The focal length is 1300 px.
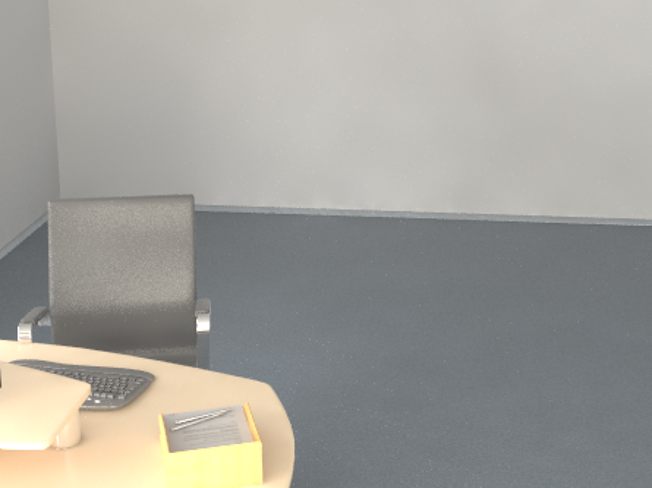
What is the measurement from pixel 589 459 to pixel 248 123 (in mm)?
3513

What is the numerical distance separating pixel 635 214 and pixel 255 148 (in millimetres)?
2270

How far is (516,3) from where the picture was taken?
23.7 ft

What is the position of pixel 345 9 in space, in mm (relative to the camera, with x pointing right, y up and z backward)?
(104, 1338, -7395)

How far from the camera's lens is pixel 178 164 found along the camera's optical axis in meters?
7.86

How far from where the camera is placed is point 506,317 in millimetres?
6224

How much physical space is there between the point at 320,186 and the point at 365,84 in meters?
0.69

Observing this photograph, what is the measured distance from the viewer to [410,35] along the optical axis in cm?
738

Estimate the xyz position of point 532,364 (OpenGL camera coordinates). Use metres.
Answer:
(0.91, -0.53, -5.71)

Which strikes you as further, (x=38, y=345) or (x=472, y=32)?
(x=472, y=32)

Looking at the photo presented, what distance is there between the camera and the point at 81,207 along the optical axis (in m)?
4.57

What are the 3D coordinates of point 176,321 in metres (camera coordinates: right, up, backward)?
(-0.51, -0.26, -4.61)

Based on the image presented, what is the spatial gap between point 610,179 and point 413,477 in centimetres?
319

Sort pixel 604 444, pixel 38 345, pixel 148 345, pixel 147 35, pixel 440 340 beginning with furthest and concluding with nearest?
pixel 147 35, pixel 440 340, pixel 604 444, pixel 148 345, pixel 38 345

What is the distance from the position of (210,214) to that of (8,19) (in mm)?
1601

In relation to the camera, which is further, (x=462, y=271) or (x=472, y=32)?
(x=472, y=32)

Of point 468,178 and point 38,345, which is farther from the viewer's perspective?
point 468,178

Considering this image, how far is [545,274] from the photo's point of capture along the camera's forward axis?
676cm

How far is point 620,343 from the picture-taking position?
19.3ft

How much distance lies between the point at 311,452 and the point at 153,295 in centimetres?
93

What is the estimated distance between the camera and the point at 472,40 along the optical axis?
24.1ft

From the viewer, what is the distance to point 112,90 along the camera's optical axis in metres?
7.78

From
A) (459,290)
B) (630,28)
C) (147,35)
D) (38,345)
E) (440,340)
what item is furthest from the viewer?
(147,35)
